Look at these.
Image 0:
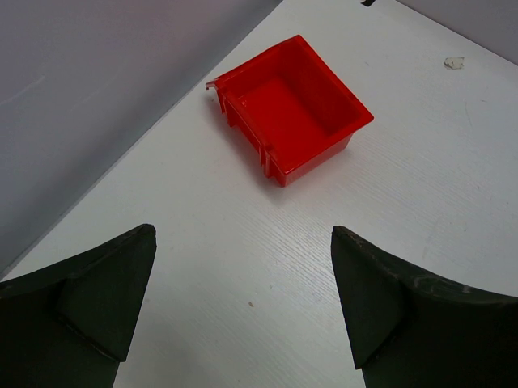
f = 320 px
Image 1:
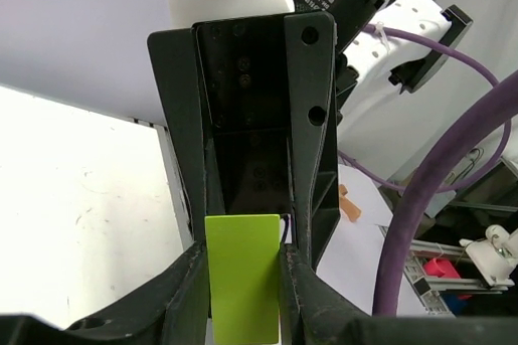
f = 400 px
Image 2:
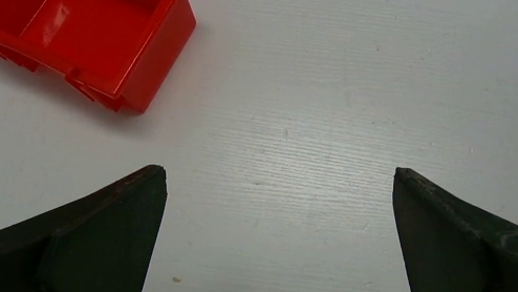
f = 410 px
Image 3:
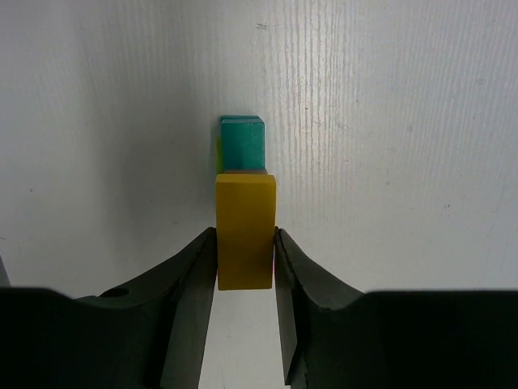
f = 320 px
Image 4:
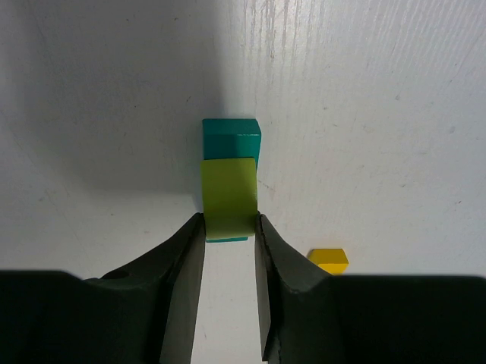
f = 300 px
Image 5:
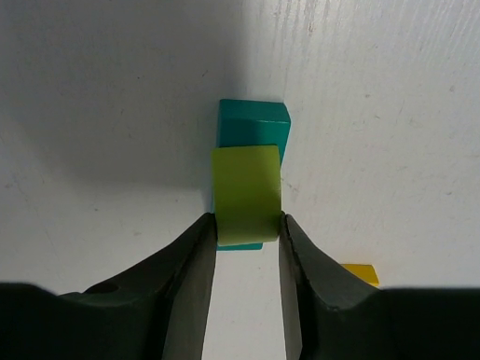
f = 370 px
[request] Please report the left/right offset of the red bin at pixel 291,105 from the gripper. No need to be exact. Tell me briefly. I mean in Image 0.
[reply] I'd say 6 cm to the right.
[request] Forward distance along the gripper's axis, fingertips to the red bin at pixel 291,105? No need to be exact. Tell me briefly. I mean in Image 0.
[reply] 29 cm in the pointing direction.
